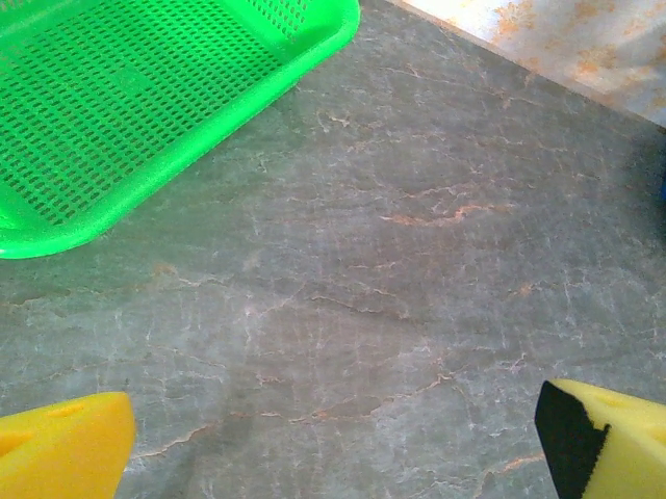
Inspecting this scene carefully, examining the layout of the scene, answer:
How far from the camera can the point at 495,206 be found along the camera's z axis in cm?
48.2

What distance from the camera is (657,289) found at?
526 millimetres

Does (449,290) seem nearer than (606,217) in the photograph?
Yes

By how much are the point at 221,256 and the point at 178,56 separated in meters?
0.210

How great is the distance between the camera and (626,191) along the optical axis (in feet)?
1.872

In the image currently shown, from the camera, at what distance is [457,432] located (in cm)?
37.7

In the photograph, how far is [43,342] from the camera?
0.978 ft

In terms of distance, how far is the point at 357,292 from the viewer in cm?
39.0

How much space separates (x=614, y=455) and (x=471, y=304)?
0.372 meters

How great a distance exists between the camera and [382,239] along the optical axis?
1.369ft

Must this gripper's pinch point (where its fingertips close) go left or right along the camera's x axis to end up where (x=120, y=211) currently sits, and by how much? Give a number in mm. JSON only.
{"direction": "left", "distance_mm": 131}

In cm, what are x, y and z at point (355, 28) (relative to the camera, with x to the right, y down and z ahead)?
(2.4, -19.8, 36.2)

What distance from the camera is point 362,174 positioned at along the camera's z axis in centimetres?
43.6

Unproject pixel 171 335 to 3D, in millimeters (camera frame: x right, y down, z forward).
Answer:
(-126, 68, 327)

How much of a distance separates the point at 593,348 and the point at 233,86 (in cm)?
48.6

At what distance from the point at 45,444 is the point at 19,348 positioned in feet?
0.943

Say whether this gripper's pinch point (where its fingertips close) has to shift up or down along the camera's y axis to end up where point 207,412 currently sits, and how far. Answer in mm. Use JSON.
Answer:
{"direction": "down", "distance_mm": 92}

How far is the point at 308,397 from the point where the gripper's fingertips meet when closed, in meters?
0.268

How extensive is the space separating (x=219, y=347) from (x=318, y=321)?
3.52 inches

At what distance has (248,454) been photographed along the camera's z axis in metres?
0.318

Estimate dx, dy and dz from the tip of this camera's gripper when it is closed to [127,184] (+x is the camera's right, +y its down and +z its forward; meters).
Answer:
(-0.129, -0.077, 0.166)

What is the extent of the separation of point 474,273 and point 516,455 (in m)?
0.181

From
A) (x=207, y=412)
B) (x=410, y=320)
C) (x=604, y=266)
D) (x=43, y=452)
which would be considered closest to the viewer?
(x=43, y=452)

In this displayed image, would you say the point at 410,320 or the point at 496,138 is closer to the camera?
the point at 410,320

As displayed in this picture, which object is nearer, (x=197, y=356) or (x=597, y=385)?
(x=197, y=356)

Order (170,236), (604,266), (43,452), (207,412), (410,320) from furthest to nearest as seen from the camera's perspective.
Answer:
(604,266), (410,320), (170,236), (207,412), (43,452)

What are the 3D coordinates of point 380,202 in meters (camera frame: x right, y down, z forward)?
(0.055, -0.051, 0.431)
